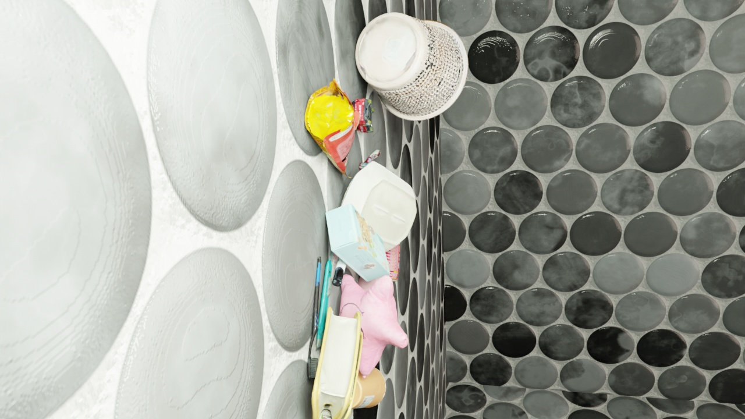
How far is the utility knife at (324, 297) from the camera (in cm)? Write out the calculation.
Edges: (330, 255), (319, 349)
Actual span parallel to the image plane ≈ 15.7 cm
Span in the image = √((330 - 319)² + (349 - 255)²) = 95 px
Focal length ≈ 530 px
Distance = focal length · actual span / span in the image = 530 · 15.7 / 95 = 87.6 cm
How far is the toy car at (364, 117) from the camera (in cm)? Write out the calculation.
Edges: (361, 98), (367, 132)
Actual span parallel to the image plane ≈ 6.9 cm
Span in the image = √((367 - 361)² + (132 - 98)²) = 35 px
Distance = focal length · actual span / span in the image = 530 · 6.9 / 35 = 104.5 cm
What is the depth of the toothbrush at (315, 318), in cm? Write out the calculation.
Edges: (318, 257), (311, 380)
Actual span parallel to the image plane ≈ 19.1 cm
Span in the image = √((318 - 311)² + (380 - 257)²) = 123 px
Distance = focal length · actual span / span in the image = 530 · 19.1 / 123 = 82.3 cm
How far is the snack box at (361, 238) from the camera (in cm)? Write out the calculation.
Edges: (327, 211), (383, 276)
Actual span parallel to the image plane ≈ 15.1 cm
Span in the image = √((383 - 327)² + (276 - 211)²) = 86 px
Distance = focal length · actual span / span in the image = 530 · 15.1 / 86 = 93.1 cm
